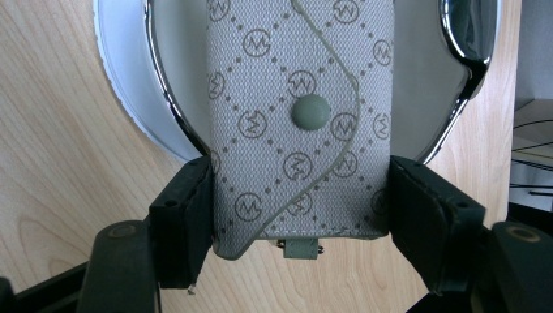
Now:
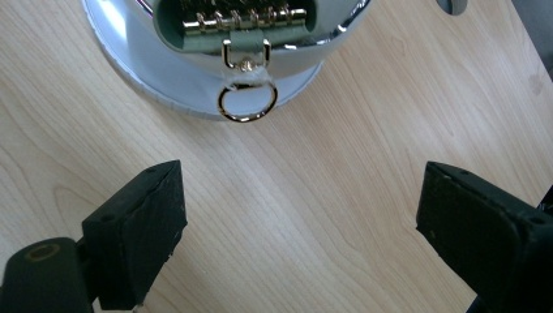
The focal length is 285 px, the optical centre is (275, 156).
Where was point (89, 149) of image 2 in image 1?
[68, 183]
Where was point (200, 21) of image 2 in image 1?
moved
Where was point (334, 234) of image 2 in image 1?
[288, 283]
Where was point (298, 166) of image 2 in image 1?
hidden
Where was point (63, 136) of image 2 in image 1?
[39, 165]
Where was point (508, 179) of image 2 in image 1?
hidden
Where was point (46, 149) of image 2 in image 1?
[16, 177]
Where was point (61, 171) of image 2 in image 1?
[31, 203]
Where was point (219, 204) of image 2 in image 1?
hidden
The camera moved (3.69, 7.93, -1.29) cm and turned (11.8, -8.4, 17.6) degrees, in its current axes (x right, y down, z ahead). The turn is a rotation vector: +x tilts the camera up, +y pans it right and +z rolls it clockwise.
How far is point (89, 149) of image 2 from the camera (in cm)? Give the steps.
In image 1: (68, 183)
Lens distortion: small
Corrected for the turn = (68, 183) rotated by (-11.8, 8.4, -17.6) degrees = (141, 293)
Shift in y = 293 - 149 = 144 px
Pixels from centre = 293 - 156 = 137 px
Depth = (focal length × move down - pixels from centre × move ahead) / shift = (285 × 7.93 - 137 × (-1.29)) / 144 = (2260.05 - (-176.73)) / 144 = 2436.78 / 144 = 16.9 cm
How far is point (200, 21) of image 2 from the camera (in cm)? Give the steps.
In image 1: it moved, so can't triangulate
Estimated depth ≈ 10.8 cm
